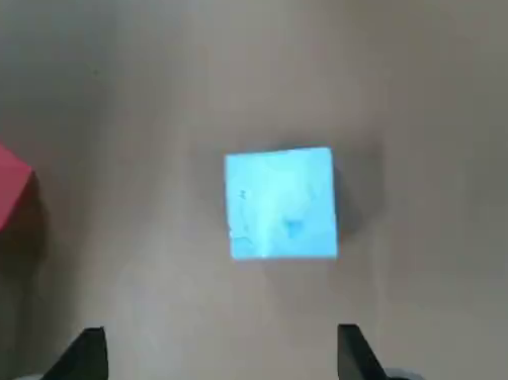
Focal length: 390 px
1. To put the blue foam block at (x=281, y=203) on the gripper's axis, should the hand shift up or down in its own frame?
Up
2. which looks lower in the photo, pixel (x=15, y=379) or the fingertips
Pixel (x=15, y=379)
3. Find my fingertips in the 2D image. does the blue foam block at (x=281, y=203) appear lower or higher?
Higher
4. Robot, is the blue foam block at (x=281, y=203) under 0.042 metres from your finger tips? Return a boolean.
False
